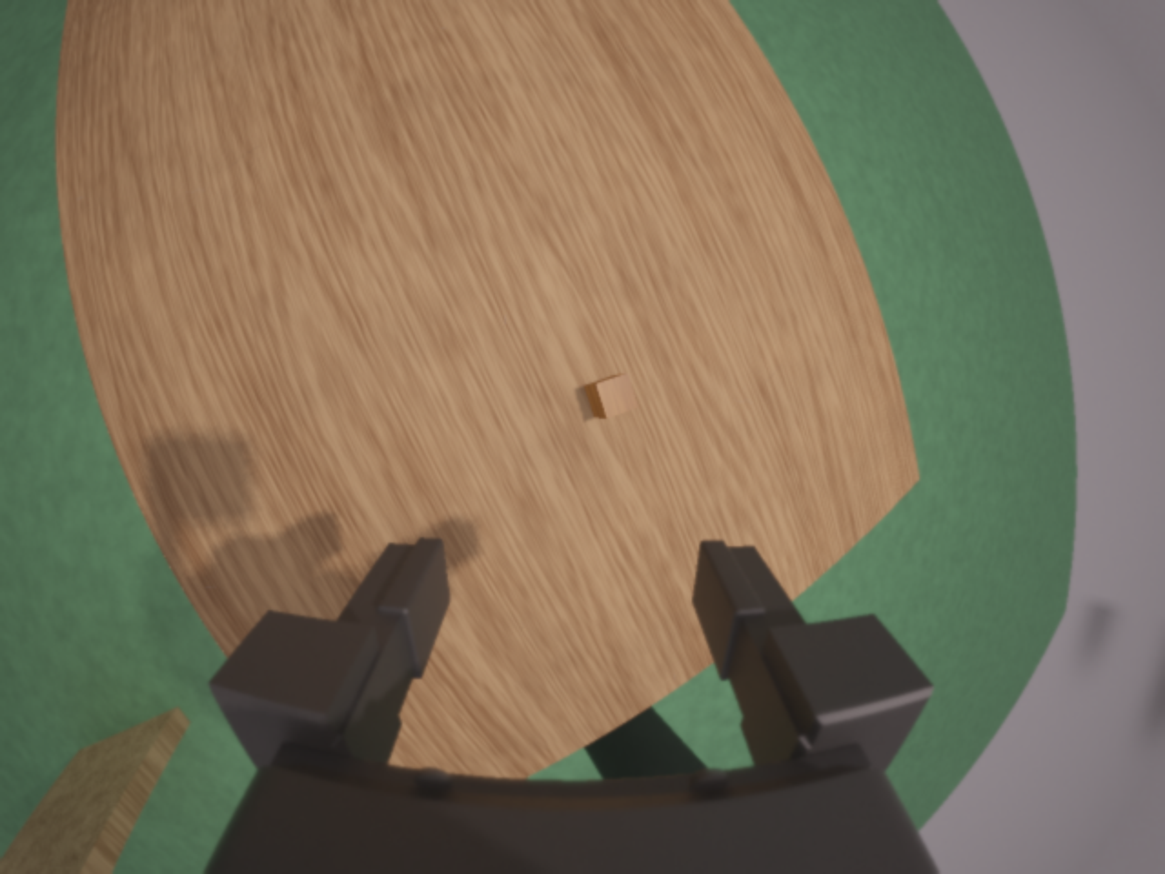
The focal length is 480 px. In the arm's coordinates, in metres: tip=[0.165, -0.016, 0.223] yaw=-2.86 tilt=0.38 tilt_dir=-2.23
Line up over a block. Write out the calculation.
Block: at (610, 396)
Going straight down, the gripper lands at: (491, 490)
Offset right in the picture: about 0.055 m
Offset up in the picture: about 0.047 m
Picture right, in the arm's axes = (cos(yaw), sin(yaw)) = (cos(-2.86), sin(-2.86)) = (-0.961, -0.278)
Picture up, in the arm's axes = (-sin(yaw), cos(yaw)) = (0.278, -0.961)
Move = offset right * picture right + offset up * picture up = 0.055 * (-0.961, -0.278) + 0.047 * (0.278, -0.961) = (-0.040, -0.060) m
New position = tip + move = (0.165, -0.016) + (-0.040, -0.060) = (0.125, -0.076) m
Length of the move = sqrt((-0.040)^2 + (-0.060)^2) = 0.072 m
Lined up already (within 0.02 m)? 0.072 >= 0.02, so no
